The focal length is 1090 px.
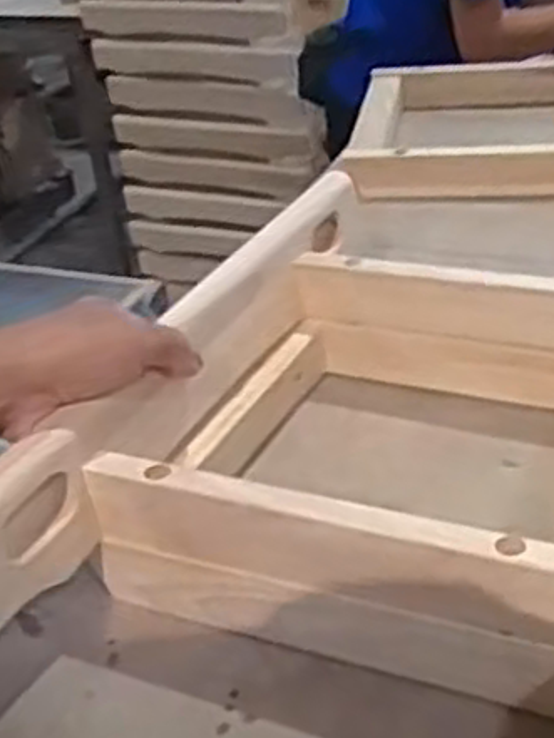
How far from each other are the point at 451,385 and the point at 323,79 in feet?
3.536

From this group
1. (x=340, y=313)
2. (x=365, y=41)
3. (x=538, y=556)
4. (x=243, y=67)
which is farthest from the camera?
(x=243, y=67)

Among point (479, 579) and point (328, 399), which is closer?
point (479, 579)

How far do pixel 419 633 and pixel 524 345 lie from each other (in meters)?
0.271

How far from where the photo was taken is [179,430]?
0.665 m

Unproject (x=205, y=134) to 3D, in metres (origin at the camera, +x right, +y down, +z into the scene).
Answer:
(-0.162, -0.530, 2.485)

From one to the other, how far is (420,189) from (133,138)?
1.596 meters

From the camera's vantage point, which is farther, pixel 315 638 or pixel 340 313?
pixel 340 313

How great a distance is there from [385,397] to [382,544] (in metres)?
0.285

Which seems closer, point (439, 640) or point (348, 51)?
point (439, 640)

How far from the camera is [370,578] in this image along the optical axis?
0.533 metres

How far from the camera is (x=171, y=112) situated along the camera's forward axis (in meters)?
2.462

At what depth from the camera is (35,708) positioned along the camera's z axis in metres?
0.562

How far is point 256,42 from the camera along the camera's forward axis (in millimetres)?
2295

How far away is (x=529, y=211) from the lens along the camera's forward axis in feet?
3.479

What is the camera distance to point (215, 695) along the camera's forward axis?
0.561 meters

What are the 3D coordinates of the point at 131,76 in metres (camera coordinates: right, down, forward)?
(-0.322, -0.649, 2.442)

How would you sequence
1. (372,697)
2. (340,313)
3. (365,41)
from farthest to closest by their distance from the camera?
(365,41) > (340,313) > (372,697)

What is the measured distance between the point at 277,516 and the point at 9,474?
0.444 feet

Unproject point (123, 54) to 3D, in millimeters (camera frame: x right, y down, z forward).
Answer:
(-339, -695, 2435)

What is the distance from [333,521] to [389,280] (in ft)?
0.907

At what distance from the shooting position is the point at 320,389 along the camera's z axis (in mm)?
819

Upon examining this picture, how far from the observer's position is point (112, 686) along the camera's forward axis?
1.882 ft
